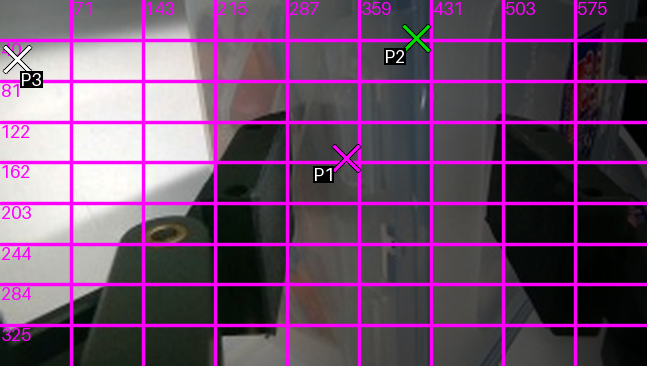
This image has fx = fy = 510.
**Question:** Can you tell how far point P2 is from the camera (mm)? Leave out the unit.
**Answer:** 92

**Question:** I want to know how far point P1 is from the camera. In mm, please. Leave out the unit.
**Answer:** 111

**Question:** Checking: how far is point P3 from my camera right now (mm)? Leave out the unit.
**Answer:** 184

